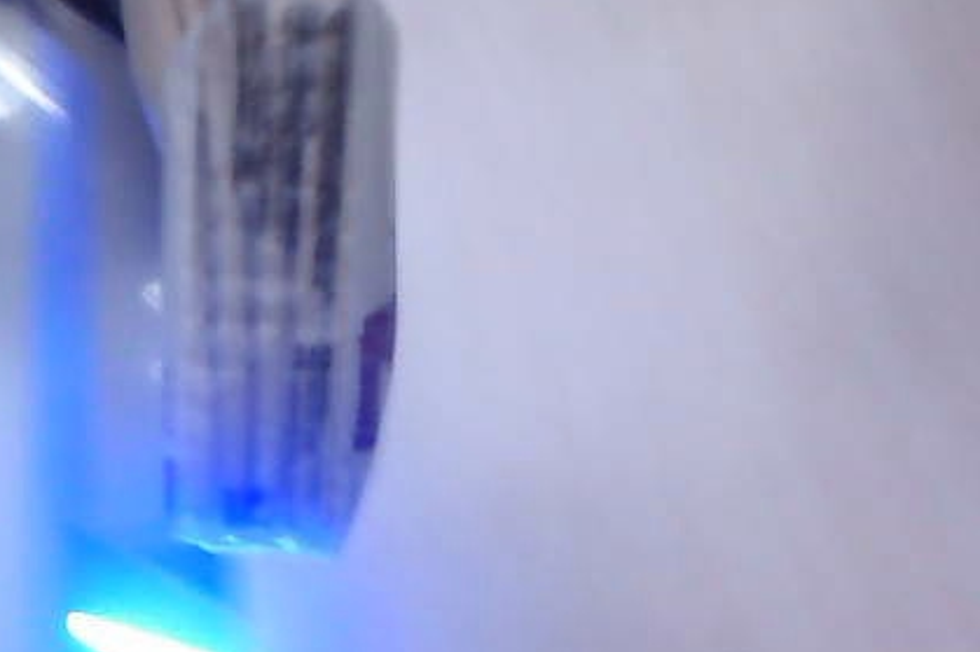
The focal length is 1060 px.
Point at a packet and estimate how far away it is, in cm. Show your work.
Location: (277, 269)
Edge pixels: (167, 255), (396, 255)
Span in the image = 396 − 167 = 229 px
Actual span ≈ 2.9 cm
Distance from the camera = focal length × actual span ÷ span in the image = 1060 × 2.9 ÷ 229 = 13.4 cm
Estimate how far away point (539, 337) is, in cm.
35.2
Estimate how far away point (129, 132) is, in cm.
44.3
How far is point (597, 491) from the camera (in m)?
0.328
